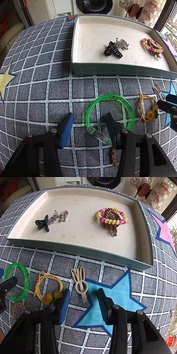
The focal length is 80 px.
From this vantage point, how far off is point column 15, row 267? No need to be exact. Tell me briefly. Close to 13 centimeters.
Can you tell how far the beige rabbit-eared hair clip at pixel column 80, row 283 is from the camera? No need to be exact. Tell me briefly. Maybe 12 centimeters.
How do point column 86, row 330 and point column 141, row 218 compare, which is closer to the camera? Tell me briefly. Point column 86, row 330 is closer.
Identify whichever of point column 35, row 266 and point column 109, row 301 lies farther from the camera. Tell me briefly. Point column 35, row 266, it's more distant.
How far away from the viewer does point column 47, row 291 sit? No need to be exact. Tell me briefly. Estimated at 12 centimeters.
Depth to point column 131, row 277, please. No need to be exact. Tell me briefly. Approximately 13 centimeters.
